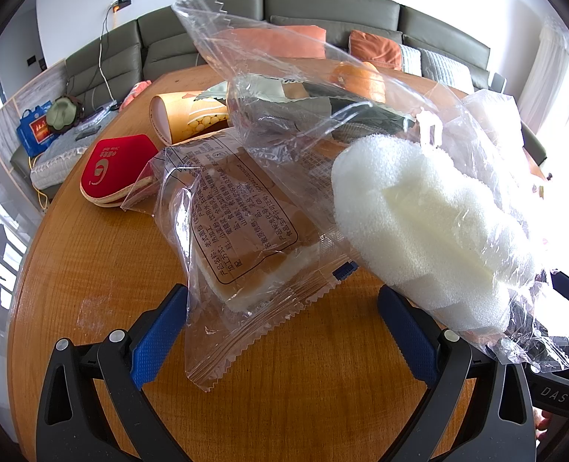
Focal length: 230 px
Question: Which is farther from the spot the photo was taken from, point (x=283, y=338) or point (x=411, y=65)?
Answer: point (x=411, y=65)

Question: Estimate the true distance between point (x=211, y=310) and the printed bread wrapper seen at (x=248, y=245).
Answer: 3.4 cm

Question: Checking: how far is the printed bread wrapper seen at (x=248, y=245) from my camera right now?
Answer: 9.1 cm

